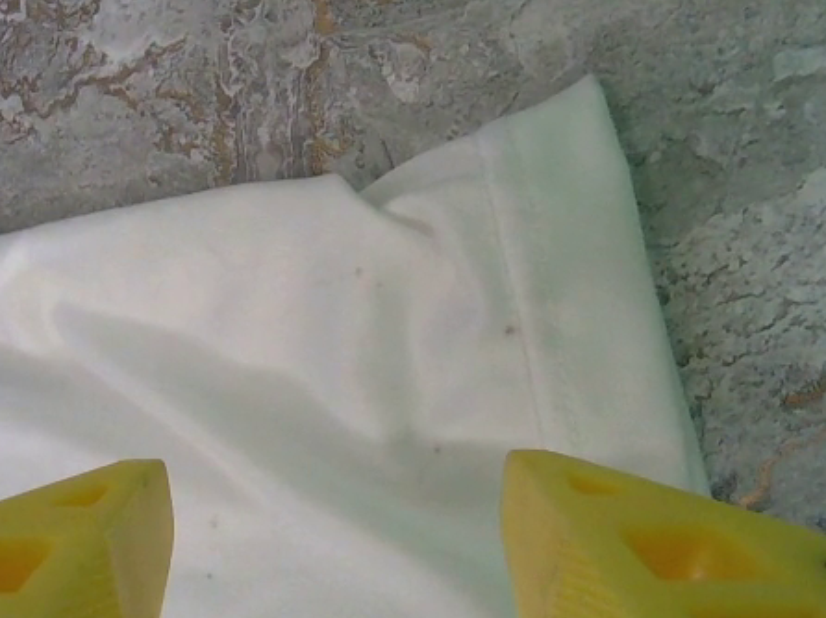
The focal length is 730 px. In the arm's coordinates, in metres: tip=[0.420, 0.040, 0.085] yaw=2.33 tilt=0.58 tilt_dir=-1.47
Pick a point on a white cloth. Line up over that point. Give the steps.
White cloth: at (332, 354)
Spot straight below the gripper: (454, 378)
Gap right in the image: about -0.030 m
Gap up in the image: about -0.002 m
Image right, in the arm's axes = (cos(yaw), sin(yaw)) = (cos(2.33), sin(2.33)) = (-0.688, 0.725)
Image up, in the arm's axes = (-sin(yaw), cos(yaw)) = (-0.725, -0.688)
Move = gap right * image right + gap up * image up = -0.030 * (-0.688, 0.725) + (-0.002) * (-0.725, -0.688) = (0.022, -0.020) m
New position = tip + move = (0.420, 0.040) + (0.022, -0.020) = (0.442, 0.020) m
Distance to move = sqrt(0.022^2 + (-0.020)^2) = 0.030 m
Lined up before the move (within 0.02 m)? 0.030 >= 0.02, so no
